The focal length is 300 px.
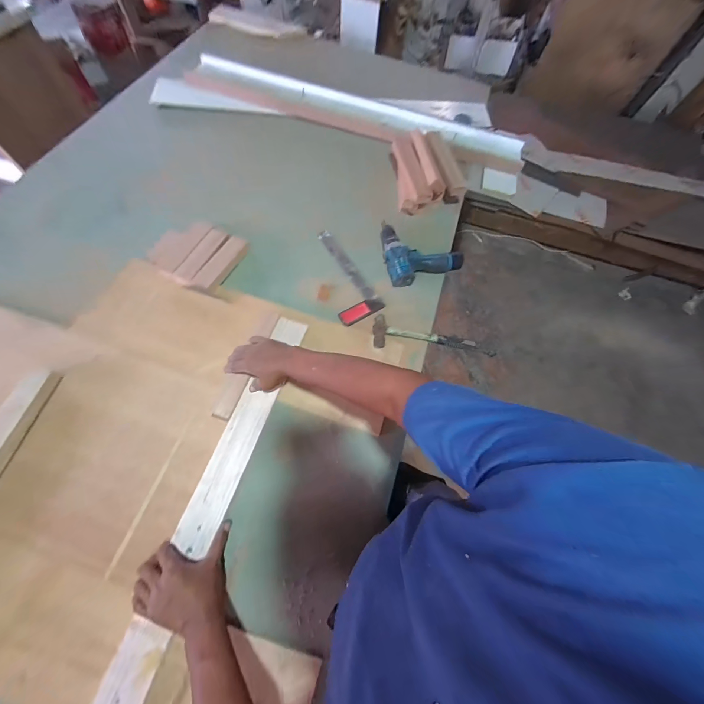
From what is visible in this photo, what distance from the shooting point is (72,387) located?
626 mm

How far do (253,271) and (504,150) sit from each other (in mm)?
996

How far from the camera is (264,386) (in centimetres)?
58.3

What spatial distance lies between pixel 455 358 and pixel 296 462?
129.7 centimetres

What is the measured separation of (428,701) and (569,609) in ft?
0.463

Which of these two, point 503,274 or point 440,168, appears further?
point 503,274

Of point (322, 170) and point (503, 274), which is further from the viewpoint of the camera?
point (503, 274)

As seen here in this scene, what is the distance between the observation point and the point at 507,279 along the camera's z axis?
2006 mm

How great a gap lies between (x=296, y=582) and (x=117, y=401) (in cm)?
50.8

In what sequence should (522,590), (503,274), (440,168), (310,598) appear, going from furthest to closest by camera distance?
(503,274) → (440,168) → (310,598) → (522,590)

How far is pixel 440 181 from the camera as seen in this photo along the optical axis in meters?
0.887

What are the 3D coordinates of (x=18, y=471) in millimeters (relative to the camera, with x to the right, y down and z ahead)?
(-625, 223, 556)

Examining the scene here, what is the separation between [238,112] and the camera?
1.124 metres

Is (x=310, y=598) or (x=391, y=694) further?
(x=310, y=598)

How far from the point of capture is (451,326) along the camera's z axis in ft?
5.944

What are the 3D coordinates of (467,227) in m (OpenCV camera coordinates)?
(0.795, -0.854, 2.042)

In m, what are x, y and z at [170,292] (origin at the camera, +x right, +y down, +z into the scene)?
(-0.445, -0.147, 0.731)

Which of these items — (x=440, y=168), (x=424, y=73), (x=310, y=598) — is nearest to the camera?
(x=310, y=598)

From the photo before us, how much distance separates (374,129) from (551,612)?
51.18 inches

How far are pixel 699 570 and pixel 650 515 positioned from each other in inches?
0.93

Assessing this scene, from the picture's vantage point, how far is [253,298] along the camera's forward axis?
76.0 cm

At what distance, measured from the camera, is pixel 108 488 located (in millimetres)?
560

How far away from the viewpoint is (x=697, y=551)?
137 mm
